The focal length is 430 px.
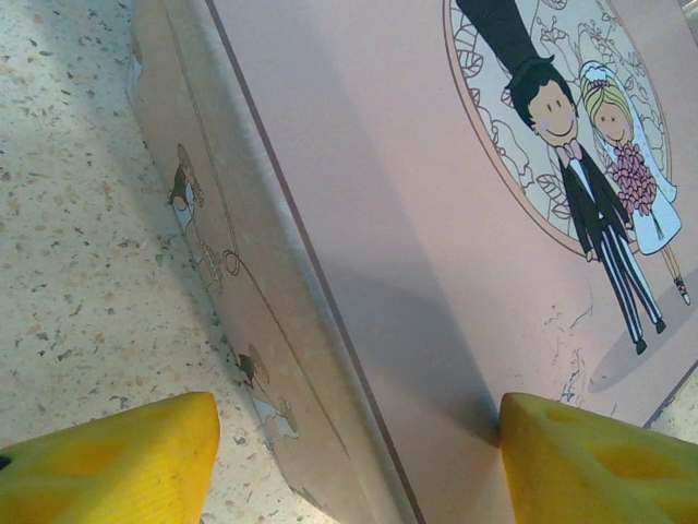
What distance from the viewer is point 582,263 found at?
0.121 metres

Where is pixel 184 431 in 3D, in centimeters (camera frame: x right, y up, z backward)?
(-3.0, -3.1, -7.7)

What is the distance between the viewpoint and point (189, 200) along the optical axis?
0.128m

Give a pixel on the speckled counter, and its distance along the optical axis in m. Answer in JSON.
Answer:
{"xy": [76, 218], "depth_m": 0.136}

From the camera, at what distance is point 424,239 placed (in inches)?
3.70

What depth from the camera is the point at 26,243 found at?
128mm

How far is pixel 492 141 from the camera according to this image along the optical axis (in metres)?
0.112

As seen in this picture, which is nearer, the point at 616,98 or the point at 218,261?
the point at 218,261

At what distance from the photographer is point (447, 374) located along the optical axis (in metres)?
0.089

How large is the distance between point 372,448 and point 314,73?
7.6 centimetres

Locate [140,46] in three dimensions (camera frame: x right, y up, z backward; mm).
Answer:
(-58, 60, -117)

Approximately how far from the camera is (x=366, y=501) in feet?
0.301

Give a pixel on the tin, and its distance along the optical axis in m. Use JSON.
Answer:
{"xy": [382, 218], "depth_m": 0.090}

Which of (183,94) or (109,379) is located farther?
(109,379)

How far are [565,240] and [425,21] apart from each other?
70 mm

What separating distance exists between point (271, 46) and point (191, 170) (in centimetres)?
4.5

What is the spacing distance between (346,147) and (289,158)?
0.014 m

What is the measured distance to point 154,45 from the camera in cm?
10.7

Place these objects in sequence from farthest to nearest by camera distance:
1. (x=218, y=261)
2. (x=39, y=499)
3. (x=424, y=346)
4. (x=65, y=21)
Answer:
(x=65, y=21)
(x=218, y=261)
(x=424, y=346)
(x=39, y=499)
